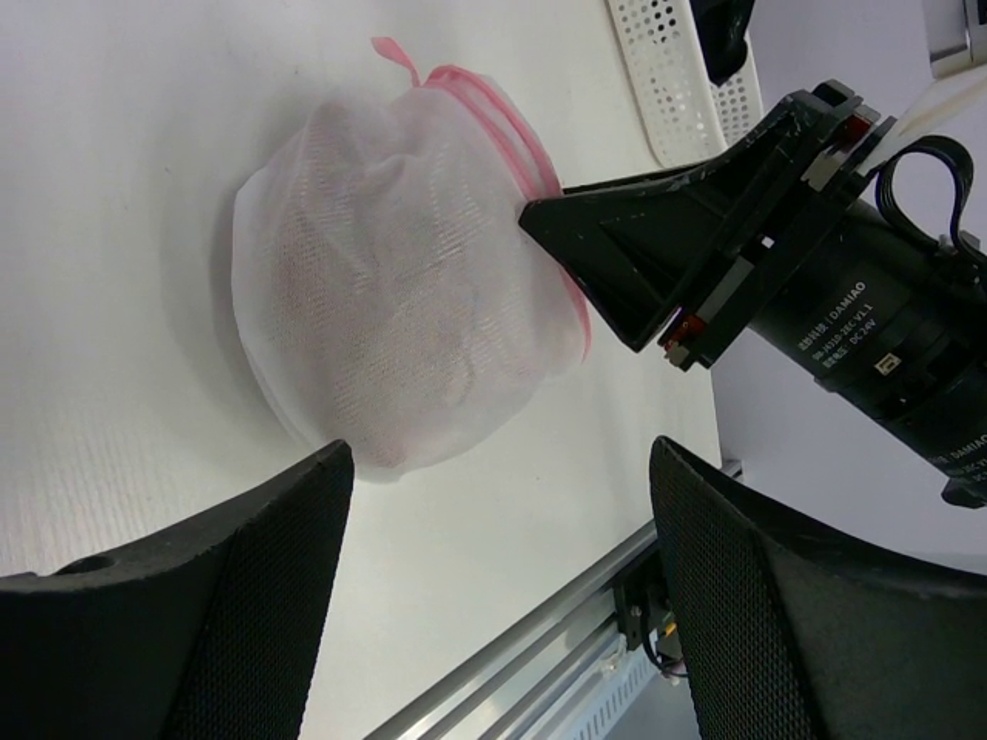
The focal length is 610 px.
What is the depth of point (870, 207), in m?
0.20
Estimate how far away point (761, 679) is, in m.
0.08
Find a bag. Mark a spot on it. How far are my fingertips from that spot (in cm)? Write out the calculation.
Where the fingertips would meet: pixel (495, 448), depth ≈ 14.9 cm
Bag: pixel (406, 319), depth ≈ 25.6 cm
Ahead = object depth - fingertip depth = 25.6 - 14.9 = 10.7 cm
Right of the fingertips ≈ -3.9 cm
Down from the fingertips ≈ -4.1 cm
Distance = sqrt(ahead^2 + right^2 + down^2) = sqrt(10.7^2 + (-3.9)^2 + (-4.1)^2) = 12.1 cm
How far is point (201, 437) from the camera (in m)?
0.26
